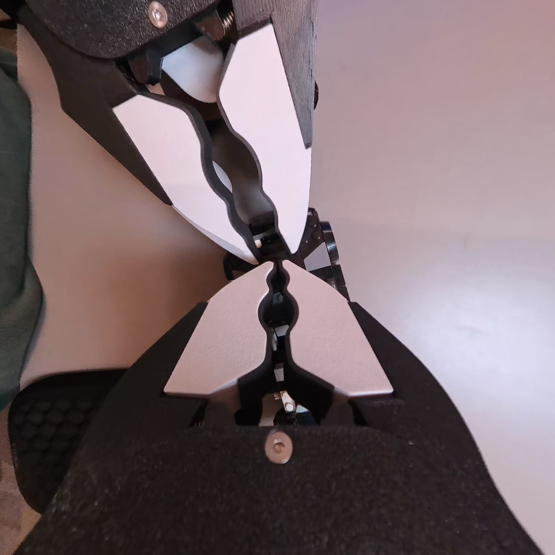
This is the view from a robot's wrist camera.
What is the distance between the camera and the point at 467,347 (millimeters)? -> As far as I can tell, the point at 467,347 is 159 millimeters from the camera.
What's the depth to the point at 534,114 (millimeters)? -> Measured from the camera, the point at 534,114 is 147 millimeters away.
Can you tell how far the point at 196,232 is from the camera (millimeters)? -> The point at 196,232 lies at roughly 196 millimeters from the camera.
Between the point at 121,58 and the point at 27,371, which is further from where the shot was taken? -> Ranking the point at 27,371 and the point at 121,58 by depth, the farther comes out as the point at 27,371.
